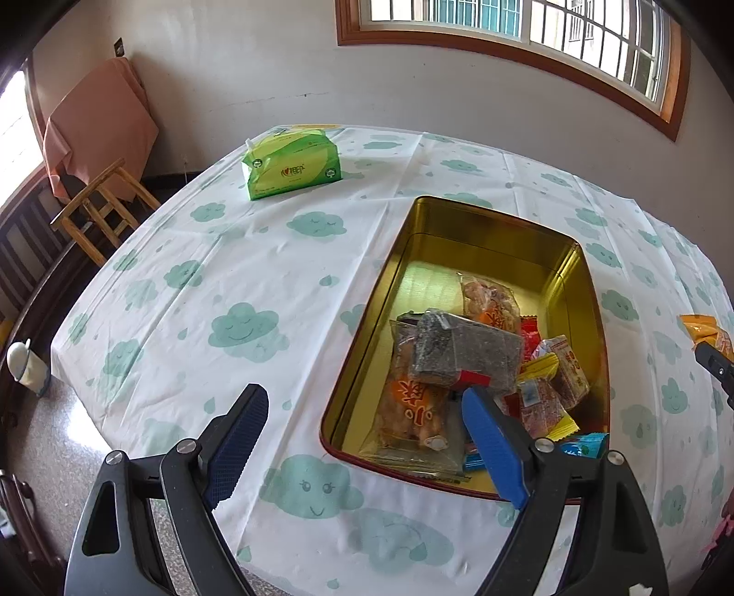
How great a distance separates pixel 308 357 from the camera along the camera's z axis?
21.3cm

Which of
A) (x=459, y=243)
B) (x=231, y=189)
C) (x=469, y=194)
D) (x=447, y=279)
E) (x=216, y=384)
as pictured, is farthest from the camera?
(x=231, y=189)

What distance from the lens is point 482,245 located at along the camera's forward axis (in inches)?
10.81

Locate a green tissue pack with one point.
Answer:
[291,163]

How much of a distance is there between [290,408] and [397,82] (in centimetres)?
124.7

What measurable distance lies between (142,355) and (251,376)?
0.433ft

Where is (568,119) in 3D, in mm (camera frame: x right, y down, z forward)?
(817, -773, 714)

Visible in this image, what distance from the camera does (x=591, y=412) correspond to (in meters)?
0.142

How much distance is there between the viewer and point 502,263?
0.875ft

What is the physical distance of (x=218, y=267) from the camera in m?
0.278

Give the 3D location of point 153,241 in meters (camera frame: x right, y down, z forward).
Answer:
(-0.315, -0.104, 0.324)

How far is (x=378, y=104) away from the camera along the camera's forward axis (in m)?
0.988

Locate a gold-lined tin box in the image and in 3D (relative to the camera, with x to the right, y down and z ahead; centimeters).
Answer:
[486, 229], at (12.2, -8.2, 25.8)

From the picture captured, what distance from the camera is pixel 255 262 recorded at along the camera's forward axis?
27.9cm

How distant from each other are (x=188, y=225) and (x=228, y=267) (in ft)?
0.468

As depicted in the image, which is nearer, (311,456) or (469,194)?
(311,456)

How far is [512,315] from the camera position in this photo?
0.191 metres

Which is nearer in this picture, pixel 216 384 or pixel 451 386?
pixel 451 386

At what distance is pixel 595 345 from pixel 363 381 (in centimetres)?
18.2

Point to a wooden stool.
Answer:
(101,206)
